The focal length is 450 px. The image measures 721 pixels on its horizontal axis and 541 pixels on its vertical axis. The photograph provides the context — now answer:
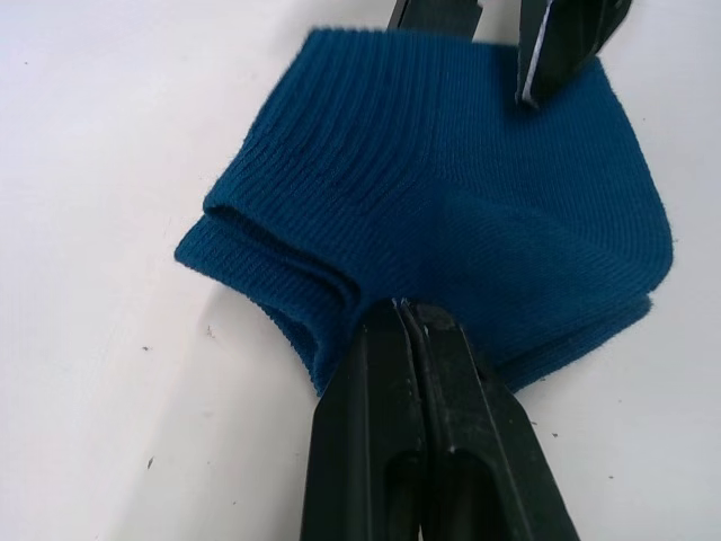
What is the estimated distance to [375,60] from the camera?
0.384 feet

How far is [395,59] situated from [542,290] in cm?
7.3

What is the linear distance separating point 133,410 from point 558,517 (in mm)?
103

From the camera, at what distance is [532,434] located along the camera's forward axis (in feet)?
0.196

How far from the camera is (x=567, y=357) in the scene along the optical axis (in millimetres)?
91

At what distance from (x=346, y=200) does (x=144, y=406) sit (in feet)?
0.244

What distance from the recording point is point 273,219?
0.089 metres

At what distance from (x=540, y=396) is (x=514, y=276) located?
27 mm

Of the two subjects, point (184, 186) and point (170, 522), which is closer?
point (170, 522)

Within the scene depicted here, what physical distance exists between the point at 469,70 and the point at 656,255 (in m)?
0.070

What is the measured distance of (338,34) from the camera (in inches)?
4.70

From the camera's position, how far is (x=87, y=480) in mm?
107

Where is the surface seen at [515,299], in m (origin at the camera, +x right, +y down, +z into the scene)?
(0.033, 0.006, 0.094)

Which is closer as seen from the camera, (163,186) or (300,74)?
(300,74)

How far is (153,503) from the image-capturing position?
0.102 meters

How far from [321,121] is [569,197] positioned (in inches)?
2.49

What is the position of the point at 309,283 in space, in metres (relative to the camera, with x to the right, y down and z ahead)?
(-0.010, 0.003, 0.091)

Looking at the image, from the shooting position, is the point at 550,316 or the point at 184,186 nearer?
the point at 550,316

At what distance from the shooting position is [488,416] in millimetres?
60

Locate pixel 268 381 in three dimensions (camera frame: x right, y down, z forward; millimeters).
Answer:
(-23, 28, 110)

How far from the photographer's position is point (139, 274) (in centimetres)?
13.4
